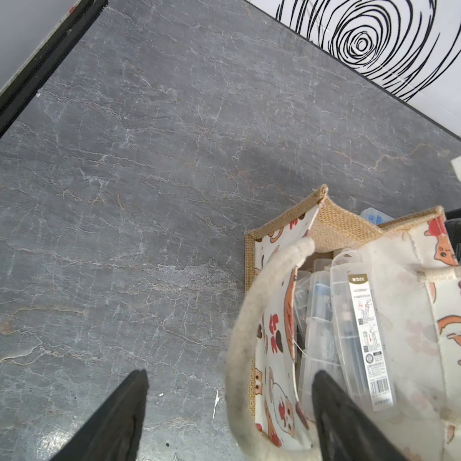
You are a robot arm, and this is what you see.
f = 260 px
Input: Please report the up or down distance, in the wrist camera image, between the gripper's pointing line and the canvas bag near (440, 428).
Output: 146 millimeters down
Input: How far ahead of your fingertips is the canvas bag near (440, 428), counting only the way the gripper faces?
Output: 61 millimeters
Input: how far sideways is the canvas bag near (440, 428) from the tool tip
Output: 177 millimeters right
